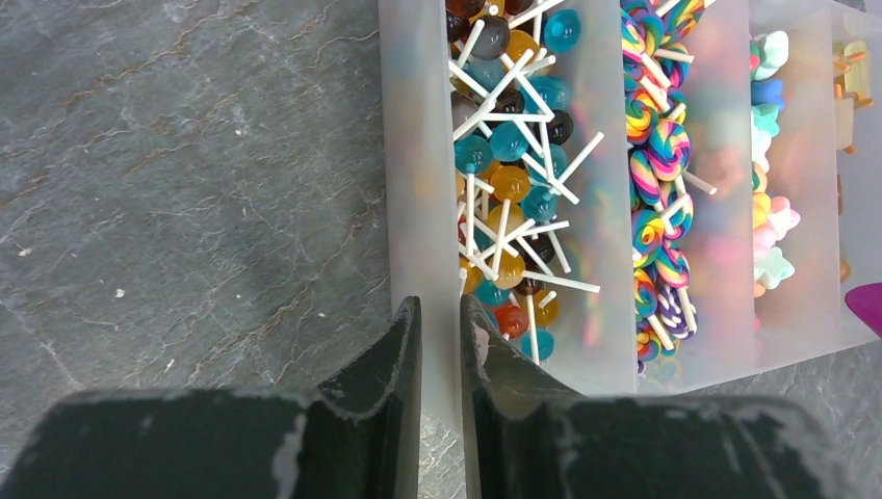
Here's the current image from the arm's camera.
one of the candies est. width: 1.2cm.
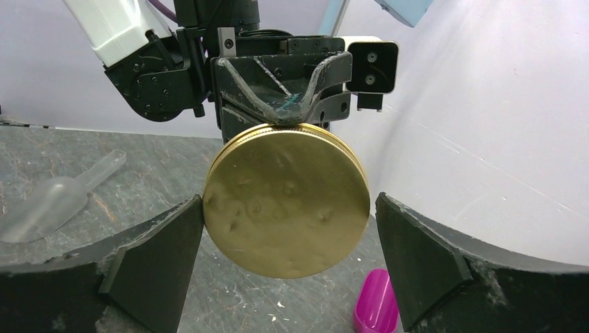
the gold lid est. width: 7.7cm.
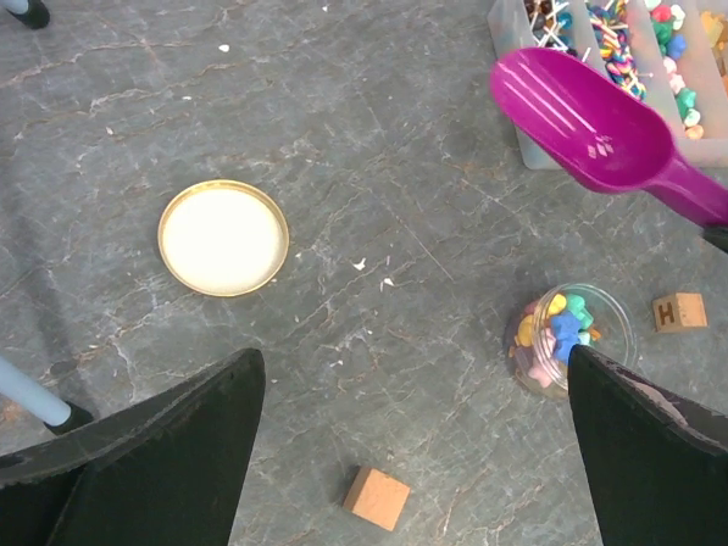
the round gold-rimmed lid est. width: 8.6cm.
